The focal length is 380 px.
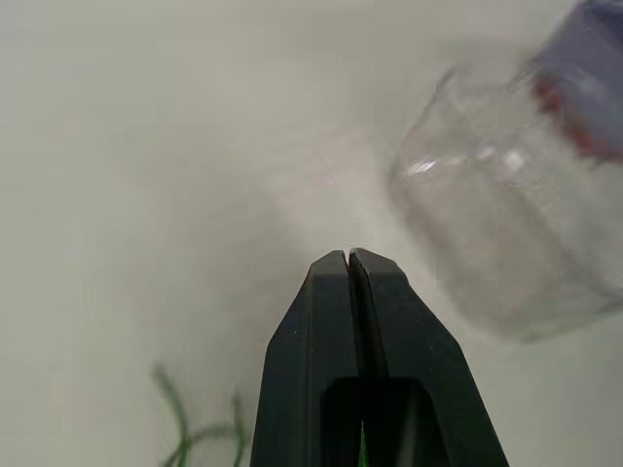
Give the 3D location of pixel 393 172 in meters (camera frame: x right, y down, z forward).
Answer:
(0.055, -0.041, 0.260)

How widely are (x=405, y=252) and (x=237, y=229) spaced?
99mm

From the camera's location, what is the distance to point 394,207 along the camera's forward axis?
9.60 inches

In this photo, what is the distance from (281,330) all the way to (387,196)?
0.19 metres

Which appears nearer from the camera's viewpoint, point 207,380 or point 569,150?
point 207,380

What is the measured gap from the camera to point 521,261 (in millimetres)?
253

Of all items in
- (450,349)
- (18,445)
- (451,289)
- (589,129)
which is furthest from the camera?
(589,129)

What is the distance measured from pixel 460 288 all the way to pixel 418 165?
0.09 meters

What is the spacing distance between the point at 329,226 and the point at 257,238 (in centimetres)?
4.3

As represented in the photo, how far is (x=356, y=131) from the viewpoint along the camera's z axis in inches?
10.68

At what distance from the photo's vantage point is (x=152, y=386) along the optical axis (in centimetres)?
15.1

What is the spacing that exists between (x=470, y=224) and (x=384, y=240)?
0.07 metres

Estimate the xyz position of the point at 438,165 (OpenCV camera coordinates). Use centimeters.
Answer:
(9.2, -5.0, 28.0)

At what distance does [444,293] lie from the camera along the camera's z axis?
0.722 feet

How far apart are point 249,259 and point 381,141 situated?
137 millimetres

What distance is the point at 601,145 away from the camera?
1.115ft

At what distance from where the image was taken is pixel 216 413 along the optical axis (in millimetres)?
154

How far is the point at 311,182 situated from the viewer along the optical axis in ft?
0.77

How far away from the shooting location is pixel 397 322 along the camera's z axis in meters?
0.07

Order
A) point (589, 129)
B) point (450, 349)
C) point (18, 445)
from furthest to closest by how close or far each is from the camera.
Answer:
point (589, 129)
point (18, 445)
point (450, 349)

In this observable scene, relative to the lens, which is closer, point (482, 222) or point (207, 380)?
point (207, 380)

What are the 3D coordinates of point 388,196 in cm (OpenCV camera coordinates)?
(4.9, -2.4, 24.8)

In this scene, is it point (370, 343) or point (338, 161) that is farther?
point (338, 161)
